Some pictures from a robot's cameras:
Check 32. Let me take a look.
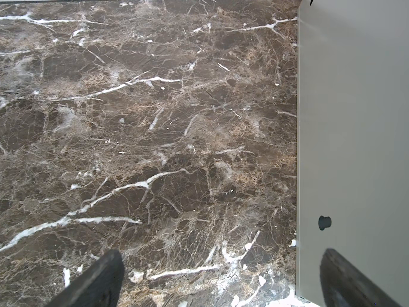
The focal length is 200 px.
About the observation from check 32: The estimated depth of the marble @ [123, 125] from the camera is 0.31 meters.
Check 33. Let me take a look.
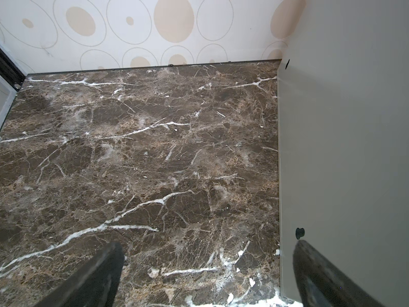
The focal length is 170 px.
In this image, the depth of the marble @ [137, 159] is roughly 0.35 meters.
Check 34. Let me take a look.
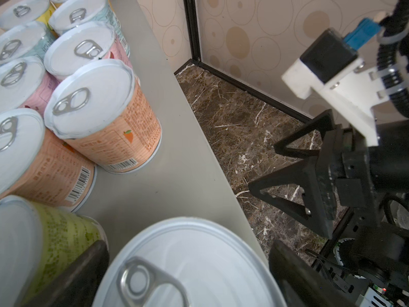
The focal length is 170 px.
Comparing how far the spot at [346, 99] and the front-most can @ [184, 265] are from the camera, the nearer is the front-most can @ [184, 265].
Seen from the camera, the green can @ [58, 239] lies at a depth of 0.09 meters.
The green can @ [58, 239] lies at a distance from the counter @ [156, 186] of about 0.08 meters.
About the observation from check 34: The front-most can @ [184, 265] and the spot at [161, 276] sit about 0.01 meters from each other.
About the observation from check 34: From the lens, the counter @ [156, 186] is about 0.15 meters away.
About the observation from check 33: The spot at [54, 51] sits 0.45 meters from the camera.
